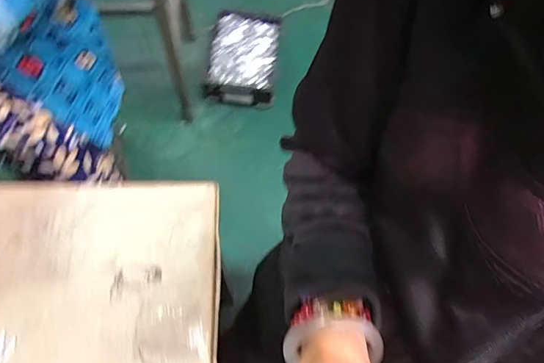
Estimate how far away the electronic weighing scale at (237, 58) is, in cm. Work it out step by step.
Edge pixels: (248, 12), (235, 105)
Physical size ≈ 33.0 cm
Size in pixels = √((248 - 235)² + (105 - 12)²) = 94 px
Focal length ≈ 410 px
Depth = focal length · physical size / size in pixels = 410 · 33.0 / 94 = 143.9 cm
